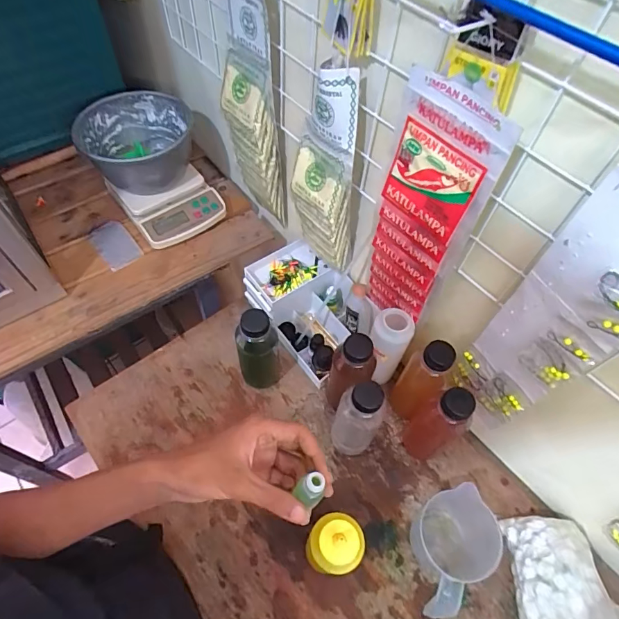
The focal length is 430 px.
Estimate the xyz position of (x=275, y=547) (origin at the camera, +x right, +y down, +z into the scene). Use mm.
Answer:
(-48, 341, 613)

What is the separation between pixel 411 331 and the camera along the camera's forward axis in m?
0.611

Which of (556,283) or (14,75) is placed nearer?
(556,283)

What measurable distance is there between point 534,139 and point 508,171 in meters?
0.035

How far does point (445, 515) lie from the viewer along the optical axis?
0.637 meters

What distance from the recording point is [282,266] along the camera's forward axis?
778mm

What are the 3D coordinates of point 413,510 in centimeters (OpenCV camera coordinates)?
(15.7, 30.3, 64.4)

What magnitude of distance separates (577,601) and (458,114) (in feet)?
1.928

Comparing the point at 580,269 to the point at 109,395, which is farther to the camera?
the point at 109,395

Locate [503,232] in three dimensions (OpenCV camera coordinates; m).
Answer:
(0.208, -0.083, 0.457)

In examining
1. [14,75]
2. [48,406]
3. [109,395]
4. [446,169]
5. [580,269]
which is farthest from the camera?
[48,406]

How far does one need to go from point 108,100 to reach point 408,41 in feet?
1.908

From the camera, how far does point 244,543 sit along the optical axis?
0.613 meters

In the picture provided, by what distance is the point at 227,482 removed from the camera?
1.163ft

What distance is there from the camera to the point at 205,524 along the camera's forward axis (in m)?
0.621

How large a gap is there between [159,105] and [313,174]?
40.9 centimetres

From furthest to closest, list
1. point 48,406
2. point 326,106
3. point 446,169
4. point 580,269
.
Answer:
1. point 48,406
2. point 326,106
3. point 446,169
4. point 580,269

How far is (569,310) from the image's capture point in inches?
15.78

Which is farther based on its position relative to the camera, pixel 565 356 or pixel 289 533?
pixel 289 533

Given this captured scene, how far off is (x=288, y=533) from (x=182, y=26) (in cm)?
95.0

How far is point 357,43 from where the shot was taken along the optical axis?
0.440 meters

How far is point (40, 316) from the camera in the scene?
26.89 inches

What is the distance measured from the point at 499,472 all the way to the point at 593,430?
211mm
